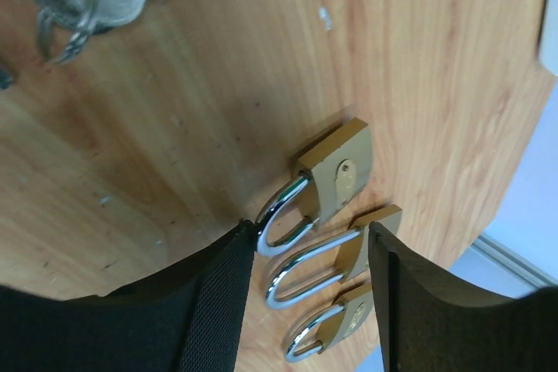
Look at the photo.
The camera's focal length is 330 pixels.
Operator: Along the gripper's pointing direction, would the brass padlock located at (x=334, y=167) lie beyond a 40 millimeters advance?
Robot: no
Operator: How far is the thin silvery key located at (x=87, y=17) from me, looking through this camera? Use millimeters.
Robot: 75 millimeters
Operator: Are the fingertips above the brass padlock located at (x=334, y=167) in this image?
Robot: no
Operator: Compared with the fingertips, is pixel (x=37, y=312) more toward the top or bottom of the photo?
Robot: bottom
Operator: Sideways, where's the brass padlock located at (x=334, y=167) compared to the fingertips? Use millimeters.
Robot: right: 10 millimeters
